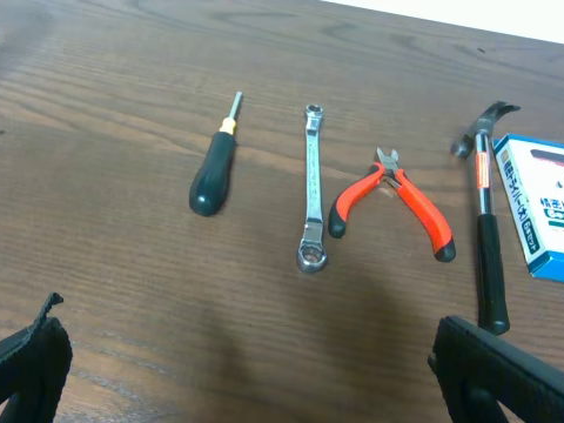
From the camera's viewpoint, the farther of the point at 55,131 and the point at 95,228 is the point at 55,131.
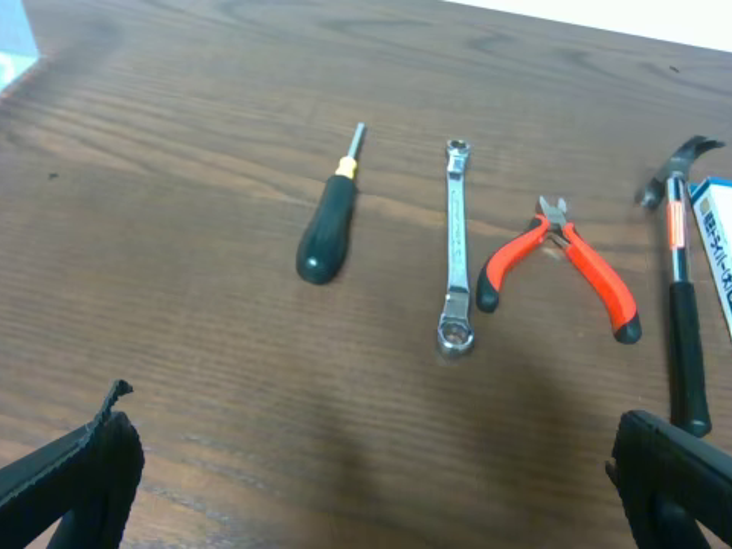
From the camera's viewpoint, the farther of the point at 690,458 and the point at 619,22 is the point at 619,22.
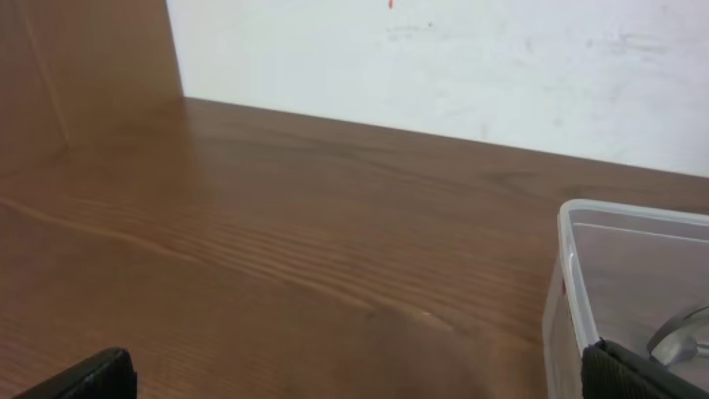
From the camera's viewpoint, the farther of the point at 688,265 and the point at 324,34 is the point at 324,34.
